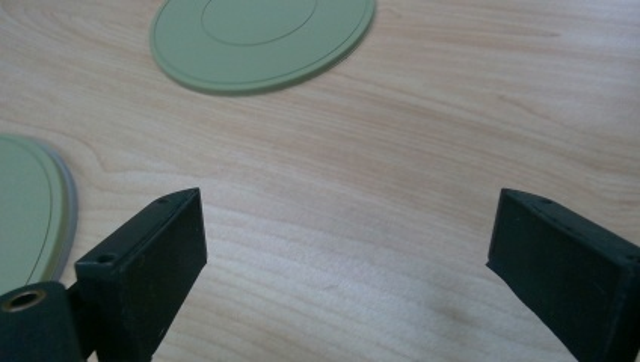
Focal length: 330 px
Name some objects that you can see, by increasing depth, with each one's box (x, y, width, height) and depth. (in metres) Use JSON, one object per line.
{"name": "green round coaster", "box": [0, 134, 77, 160], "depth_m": 0.159}
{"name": "green round coaster", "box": [151, 0, 223, 94], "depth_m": 0.219}

